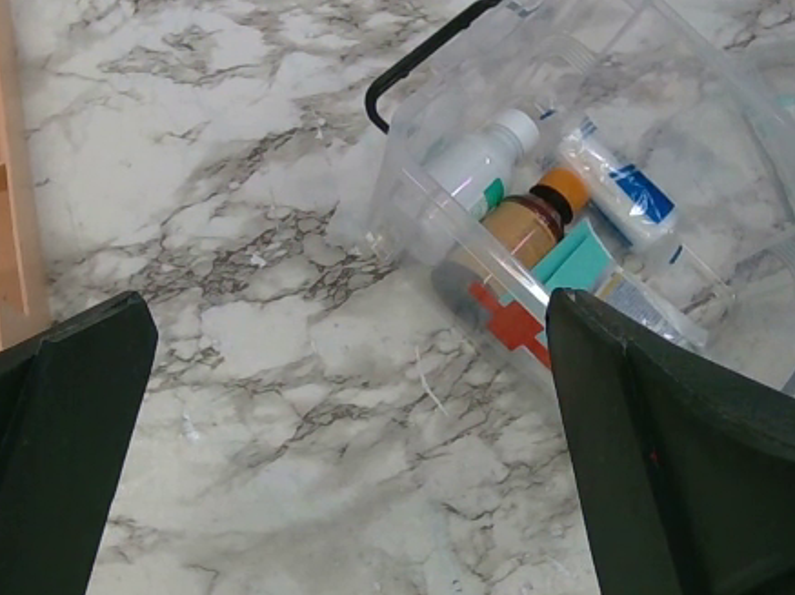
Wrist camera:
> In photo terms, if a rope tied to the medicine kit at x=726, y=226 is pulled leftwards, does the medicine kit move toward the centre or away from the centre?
toward the centre
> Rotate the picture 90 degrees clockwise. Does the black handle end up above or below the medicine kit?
above
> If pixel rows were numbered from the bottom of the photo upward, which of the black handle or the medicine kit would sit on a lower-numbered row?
the medicine kit
